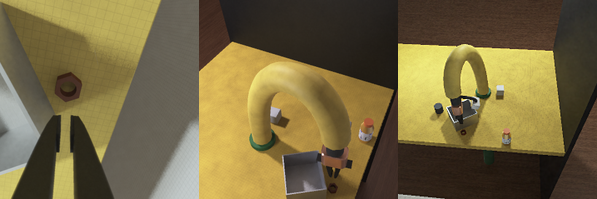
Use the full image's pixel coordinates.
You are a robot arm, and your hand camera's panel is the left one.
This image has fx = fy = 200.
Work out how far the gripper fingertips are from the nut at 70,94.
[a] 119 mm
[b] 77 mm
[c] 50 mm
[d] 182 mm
[b] 77 mm
